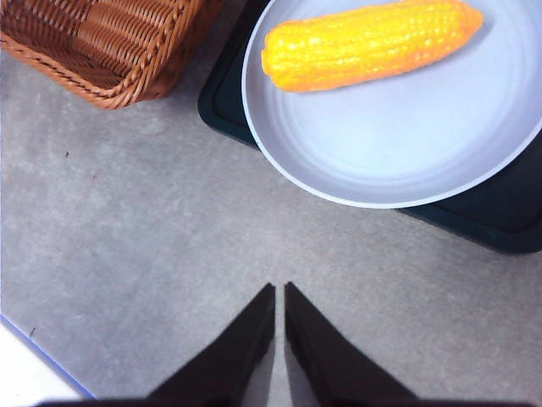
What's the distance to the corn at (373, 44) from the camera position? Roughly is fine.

24 cm

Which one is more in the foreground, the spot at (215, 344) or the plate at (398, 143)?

the spot at (215, 344)

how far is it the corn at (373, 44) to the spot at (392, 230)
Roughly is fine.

12 cm

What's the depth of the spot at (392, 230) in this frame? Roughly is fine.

25 cm

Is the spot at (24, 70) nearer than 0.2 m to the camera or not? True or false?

false

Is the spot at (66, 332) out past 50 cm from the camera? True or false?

false

